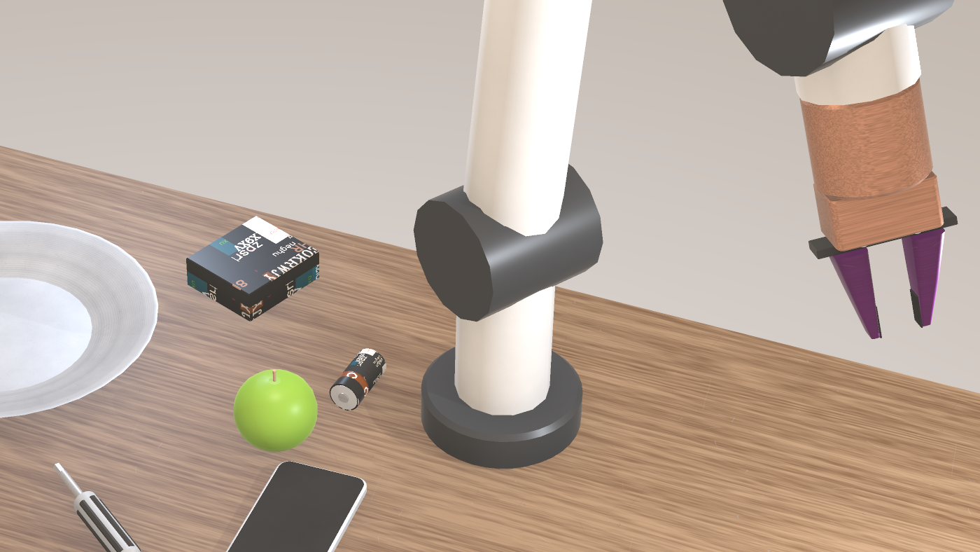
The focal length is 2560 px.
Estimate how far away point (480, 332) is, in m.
1.938
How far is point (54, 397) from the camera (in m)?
2.010
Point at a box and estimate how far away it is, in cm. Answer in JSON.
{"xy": [253, 268], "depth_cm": 213.0}
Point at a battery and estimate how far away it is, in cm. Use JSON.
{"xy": [358, 379], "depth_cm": 202.7}
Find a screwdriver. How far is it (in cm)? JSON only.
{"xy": [98, 518], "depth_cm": 190.0}
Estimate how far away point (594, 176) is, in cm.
377.6
